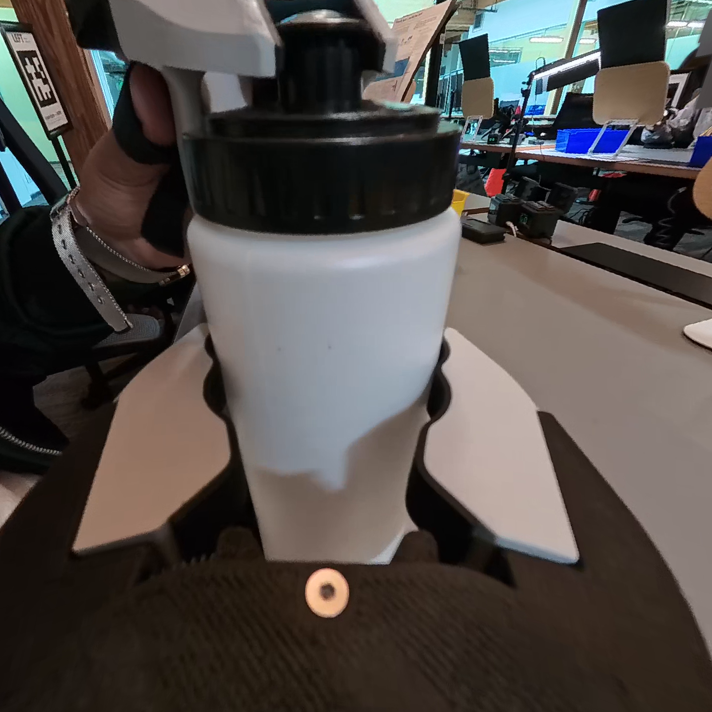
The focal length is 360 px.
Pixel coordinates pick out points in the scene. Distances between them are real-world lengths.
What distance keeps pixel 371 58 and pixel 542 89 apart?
249.3cm

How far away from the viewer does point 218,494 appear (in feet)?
0.22

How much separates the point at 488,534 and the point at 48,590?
71mm

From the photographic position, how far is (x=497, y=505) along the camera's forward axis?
7.0 centimetres

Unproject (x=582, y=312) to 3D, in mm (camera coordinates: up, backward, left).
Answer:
(55, -474, -282)

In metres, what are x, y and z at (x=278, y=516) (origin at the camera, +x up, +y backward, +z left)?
(-0.055, -0.121, 0.027)

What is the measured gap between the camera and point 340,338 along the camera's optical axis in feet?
0.26

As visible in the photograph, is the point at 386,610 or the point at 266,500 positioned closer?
the point at 386,610

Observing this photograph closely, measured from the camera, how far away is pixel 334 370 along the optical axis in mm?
85

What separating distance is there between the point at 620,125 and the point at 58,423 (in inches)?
111.34

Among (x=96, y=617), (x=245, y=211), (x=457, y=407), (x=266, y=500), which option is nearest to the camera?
(x=96, y=617)

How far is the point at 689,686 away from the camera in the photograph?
0.167 ft

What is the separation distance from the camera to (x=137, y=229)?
6.89 inches

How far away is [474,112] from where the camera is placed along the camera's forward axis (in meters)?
2.57

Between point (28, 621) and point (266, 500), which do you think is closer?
point (28, 621)

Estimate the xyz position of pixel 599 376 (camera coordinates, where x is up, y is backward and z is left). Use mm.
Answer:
(-19, -366, -231)

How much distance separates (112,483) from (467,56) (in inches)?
125.41

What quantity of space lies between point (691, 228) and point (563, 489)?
212.9 cm

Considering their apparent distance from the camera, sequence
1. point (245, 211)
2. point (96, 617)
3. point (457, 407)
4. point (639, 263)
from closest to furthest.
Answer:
1. point (96, 617)
2. point (245, 211)
3. point (457, 407)
4. point (639, 263)

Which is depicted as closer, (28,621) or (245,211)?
(28,621)

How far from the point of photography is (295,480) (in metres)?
0.11

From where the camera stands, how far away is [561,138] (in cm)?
209.1
